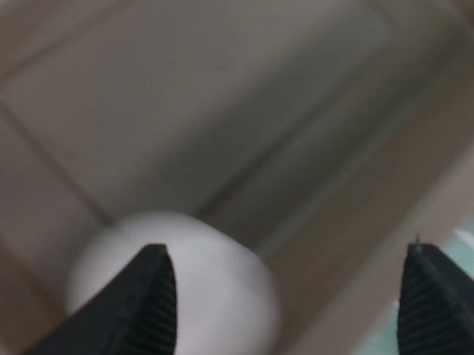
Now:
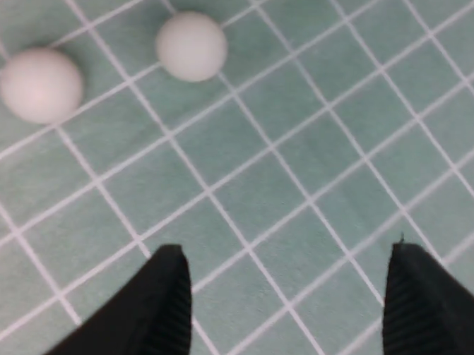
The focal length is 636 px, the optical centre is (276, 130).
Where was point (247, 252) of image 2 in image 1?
out of view
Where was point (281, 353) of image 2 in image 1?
out of view
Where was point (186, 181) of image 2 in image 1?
out of view
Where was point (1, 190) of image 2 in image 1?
out of view
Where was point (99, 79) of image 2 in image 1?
out of view
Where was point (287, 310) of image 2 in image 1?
out of view
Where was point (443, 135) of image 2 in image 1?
out of view
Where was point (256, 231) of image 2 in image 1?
out of view
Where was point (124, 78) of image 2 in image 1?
out of view
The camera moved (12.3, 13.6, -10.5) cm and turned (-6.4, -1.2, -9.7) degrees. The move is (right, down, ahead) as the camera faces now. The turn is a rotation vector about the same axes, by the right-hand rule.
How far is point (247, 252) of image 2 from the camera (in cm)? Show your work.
In image 1: out of view, so can't triangulate
Depth ≈ 36.6 cm
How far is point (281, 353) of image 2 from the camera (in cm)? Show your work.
In image 1: out of view, so can't triangulate
Depth ≈ 35.6 cm
